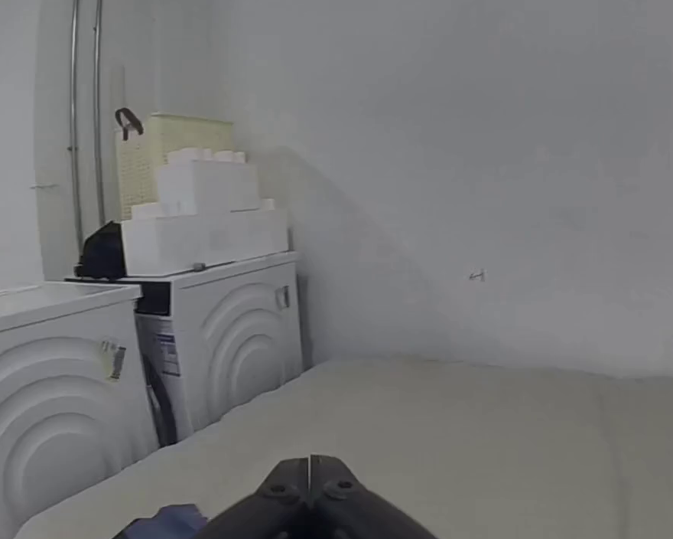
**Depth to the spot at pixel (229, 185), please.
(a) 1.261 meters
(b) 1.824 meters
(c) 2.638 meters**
(a) 1.261 meters

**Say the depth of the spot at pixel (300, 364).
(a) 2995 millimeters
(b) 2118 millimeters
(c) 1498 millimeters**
(c) 1498 millimeters

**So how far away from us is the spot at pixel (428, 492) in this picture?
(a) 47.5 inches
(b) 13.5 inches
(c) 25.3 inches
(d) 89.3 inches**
(c) 25.3 inches

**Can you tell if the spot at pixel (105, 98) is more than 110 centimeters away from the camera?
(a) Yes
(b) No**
(a) Yes

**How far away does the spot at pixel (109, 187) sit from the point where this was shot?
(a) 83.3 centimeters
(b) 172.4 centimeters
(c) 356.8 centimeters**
(b) 172.4 centimeters

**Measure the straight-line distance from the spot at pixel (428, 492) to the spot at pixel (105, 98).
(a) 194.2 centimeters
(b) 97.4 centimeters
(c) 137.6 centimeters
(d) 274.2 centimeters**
(a) 194.2 centimeters

